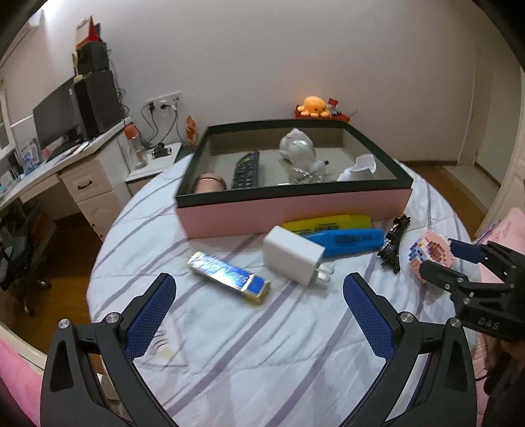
Q1. Suppose the blue-gold bar was accidentally set down in the black hair clip's spot. To return it, should it go left or right in this view?
A1. left

Q2. Which half of the photo would a careless crop have to discard to lose the black hair clip, right or left?
A2. right

Q3. First claim: the remote is not nearer the camera than the white charger. Second claim: the white charger is not nearer the camera than the remote. Which is mistaken, the second claim or the first claim?
A3. the second claim

